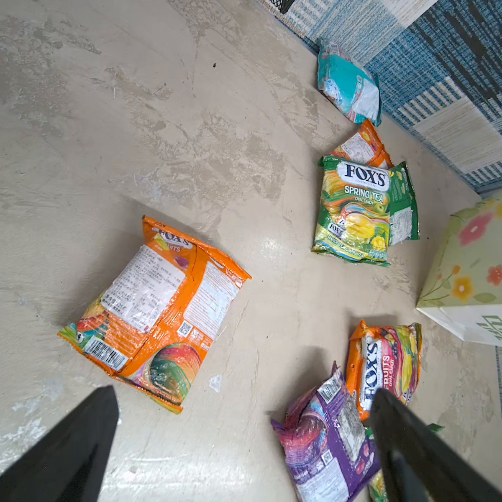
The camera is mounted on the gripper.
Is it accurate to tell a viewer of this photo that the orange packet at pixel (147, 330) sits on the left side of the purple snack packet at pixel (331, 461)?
yes

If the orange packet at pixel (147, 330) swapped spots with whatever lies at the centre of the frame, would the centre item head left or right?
left

